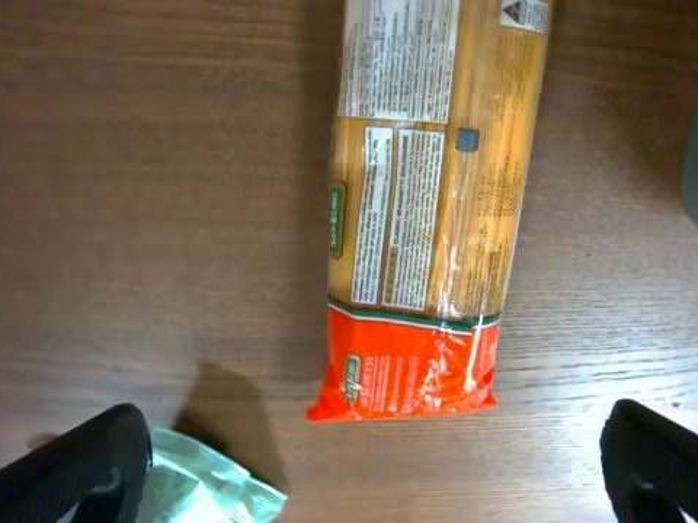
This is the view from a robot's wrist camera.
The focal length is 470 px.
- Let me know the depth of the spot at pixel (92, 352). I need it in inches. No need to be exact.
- roughly 9 inches
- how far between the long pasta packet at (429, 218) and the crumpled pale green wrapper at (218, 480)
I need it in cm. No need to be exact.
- roughly 16 centimeters
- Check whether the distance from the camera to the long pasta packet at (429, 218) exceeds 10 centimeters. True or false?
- true
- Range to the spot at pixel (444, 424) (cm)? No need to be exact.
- roughly 26 centimeters
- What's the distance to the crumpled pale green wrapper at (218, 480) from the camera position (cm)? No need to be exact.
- roughly 23 centimeters
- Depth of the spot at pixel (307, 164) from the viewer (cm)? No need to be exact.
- roughly 22 centimeters
